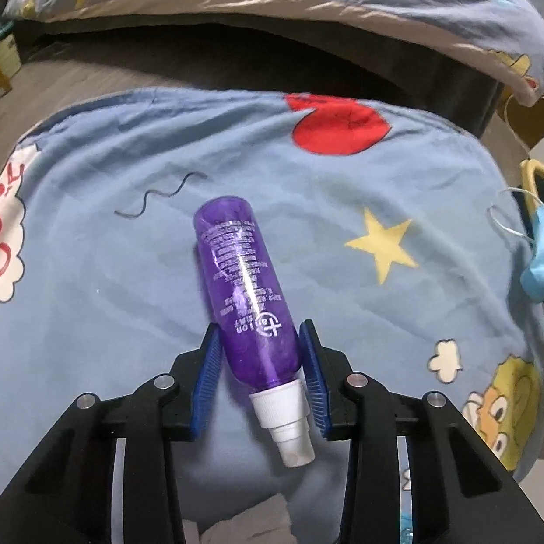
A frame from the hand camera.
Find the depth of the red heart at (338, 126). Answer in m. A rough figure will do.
0.18

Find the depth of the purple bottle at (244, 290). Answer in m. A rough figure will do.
0.11

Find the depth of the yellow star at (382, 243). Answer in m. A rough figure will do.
0.16

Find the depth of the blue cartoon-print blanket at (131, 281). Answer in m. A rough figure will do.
0.13

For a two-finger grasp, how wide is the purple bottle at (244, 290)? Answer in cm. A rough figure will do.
3

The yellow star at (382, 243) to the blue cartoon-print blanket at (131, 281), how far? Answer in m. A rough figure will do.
0.15

